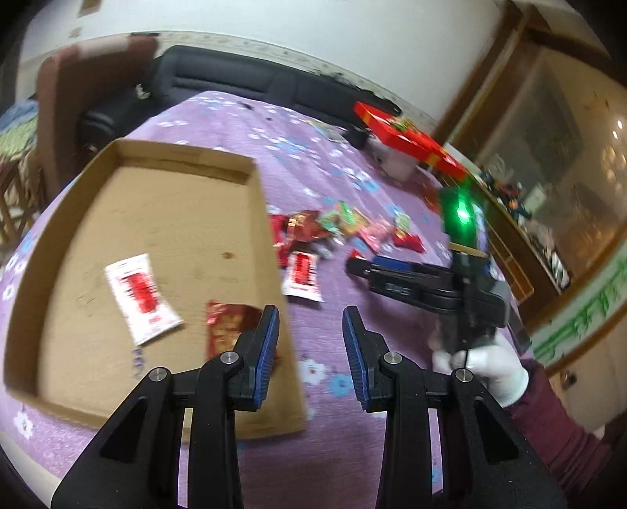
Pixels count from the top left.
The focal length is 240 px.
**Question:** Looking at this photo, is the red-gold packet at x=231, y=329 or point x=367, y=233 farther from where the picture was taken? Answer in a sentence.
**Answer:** Point x=367, y=233 is deeper.

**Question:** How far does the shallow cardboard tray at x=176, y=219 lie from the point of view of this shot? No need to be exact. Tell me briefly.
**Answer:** Estimated at 22 centimetres.

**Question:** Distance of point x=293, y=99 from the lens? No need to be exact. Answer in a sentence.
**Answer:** That's 128 centimetres.

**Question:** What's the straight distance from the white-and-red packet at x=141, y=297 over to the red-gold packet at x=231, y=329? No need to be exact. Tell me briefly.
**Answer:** Around 7 centimetres, point to point.

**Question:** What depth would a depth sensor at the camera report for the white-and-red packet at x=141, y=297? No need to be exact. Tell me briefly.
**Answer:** Maybe 14 centimetres.

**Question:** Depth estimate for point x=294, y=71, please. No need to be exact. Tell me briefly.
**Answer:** Looks like 122 centimetres.

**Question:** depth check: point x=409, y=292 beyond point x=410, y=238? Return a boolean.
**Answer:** false

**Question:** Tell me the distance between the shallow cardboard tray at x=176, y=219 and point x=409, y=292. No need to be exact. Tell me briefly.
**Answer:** 23 centimetres

